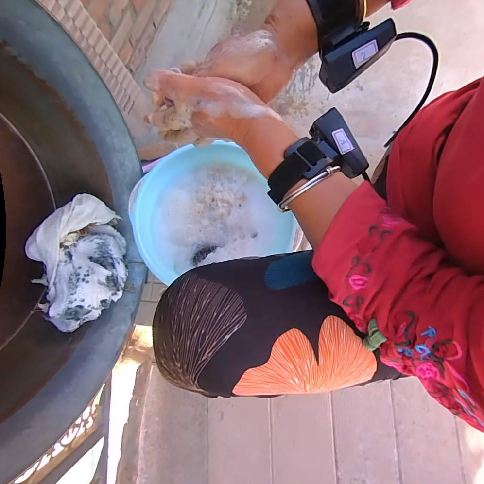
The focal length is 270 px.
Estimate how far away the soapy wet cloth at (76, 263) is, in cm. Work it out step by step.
Opposite edges: (76, 195), (76, 330)
Real size ≈ 26.7 cm
Apparent size = 330 - 195 = 135 px
Distance from the camera = focal length × real size / apparent size = 270 × 26.7 / 135 = 53.4 cm
